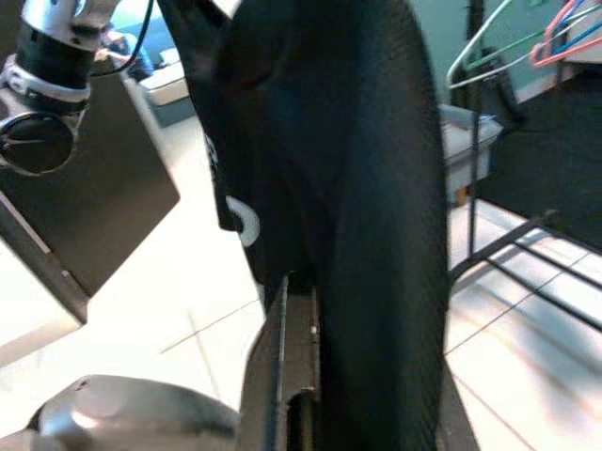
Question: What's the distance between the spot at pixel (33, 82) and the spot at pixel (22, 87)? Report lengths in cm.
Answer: 1.1 centimeters

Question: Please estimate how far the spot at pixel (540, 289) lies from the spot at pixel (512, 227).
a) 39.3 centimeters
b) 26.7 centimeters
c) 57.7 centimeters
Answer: b) 26.7 centimeters

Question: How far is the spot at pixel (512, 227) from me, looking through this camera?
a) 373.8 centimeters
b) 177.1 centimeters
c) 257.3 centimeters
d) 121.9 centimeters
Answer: d) 121.9 centimeters

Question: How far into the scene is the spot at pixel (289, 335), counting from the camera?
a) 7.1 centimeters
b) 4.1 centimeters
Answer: a) 7.1 centimeters

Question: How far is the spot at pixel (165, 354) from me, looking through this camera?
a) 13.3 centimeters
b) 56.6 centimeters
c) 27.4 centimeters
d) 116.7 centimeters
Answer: d) 116.7 centimeters

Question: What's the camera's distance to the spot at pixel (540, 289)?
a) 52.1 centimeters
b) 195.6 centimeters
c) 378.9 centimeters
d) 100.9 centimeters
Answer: d) 100.9 centimeters

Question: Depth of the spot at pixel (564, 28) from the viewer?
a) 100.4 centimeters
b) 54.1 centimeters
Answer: b) 54.1 centimeters

